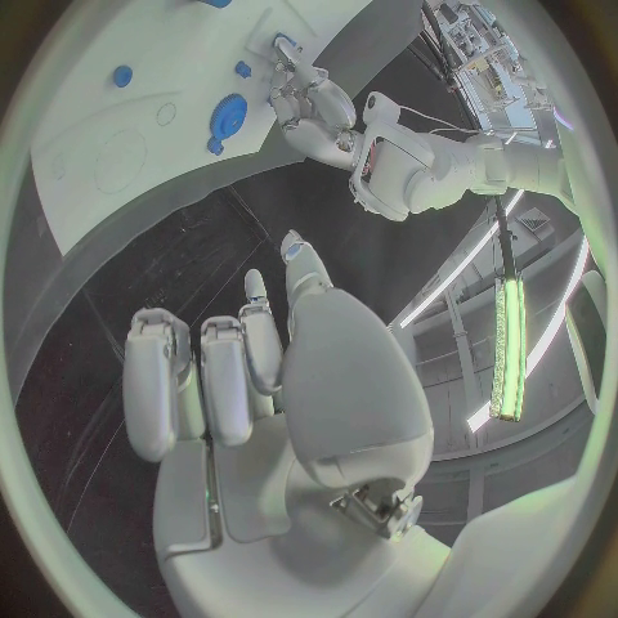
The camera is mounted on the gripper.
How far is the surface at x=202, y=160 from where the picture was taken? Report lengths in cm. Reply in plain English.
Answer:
Relative to the camera, the surface at x=202, y=160 sits at a depth of 21.3 cm.
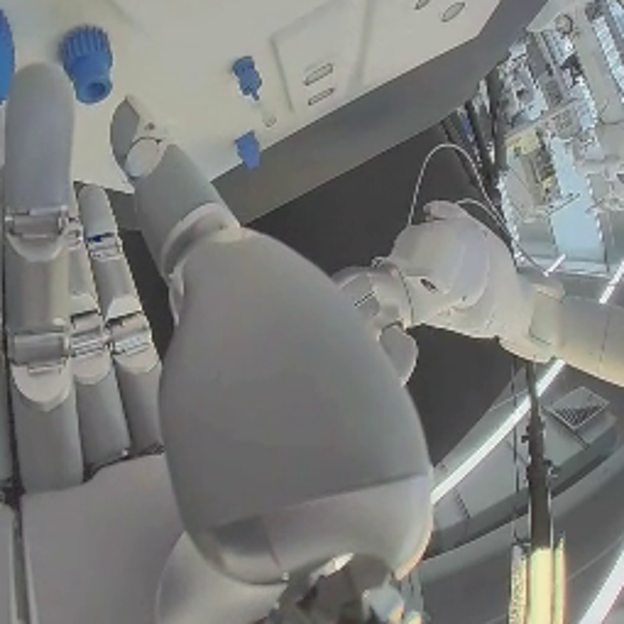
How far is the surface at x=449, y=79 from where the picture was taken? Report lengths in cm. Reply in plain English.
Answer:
Relative to the camera, the surface at x=449, y=79 sits at a depth of 41.0 cm.
